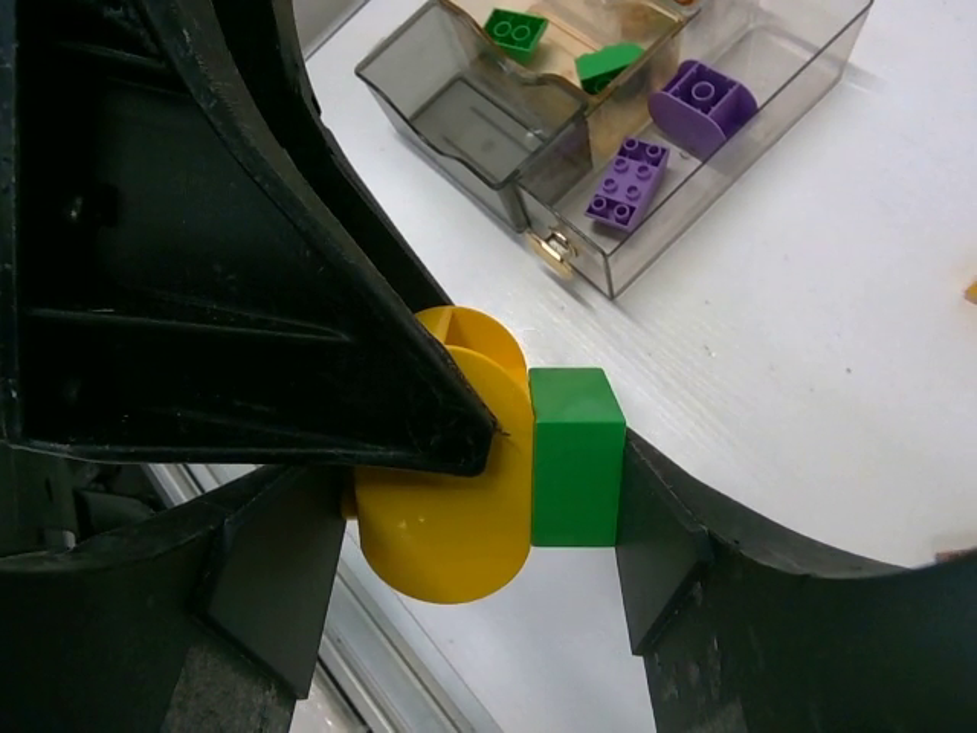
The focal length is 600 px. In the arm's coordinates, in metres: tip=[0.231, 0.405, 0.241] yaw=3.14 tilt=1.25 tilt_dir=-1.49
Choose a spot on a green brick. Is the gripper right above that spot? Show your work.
Green brick: pixel (576, 457)
Going straight down, the gripper lands at: (478, 439)
Offset right in the image: about 0.026 m
Offset up in the image: about -0.009 m
Image right, in the arm's axes = (cos(yaw), sin(yaw)) = (cos(3.14), sin(3.14)) = (-1.000, 0.002)
Image up, in the arm's axes = (-sin(yaw), cos(yaw)) = (-0.002, -1.000)
Move = offset right * image right + offset up * image up = 0.026 * (-1.000, 0.002) + (-0.009) * (-0.002, -1.000) = (-0.026, 0.009) m
New position = tip + move = (0.231, 0.405) + (-0.026, 0.009) = (0.205, 0.414) m
Distance to move = sqrt((-0.026)^2 + 0.009^2) = 0.028 m
Lined up (within 0.02 m)? 0.028 >= 0.02, so no
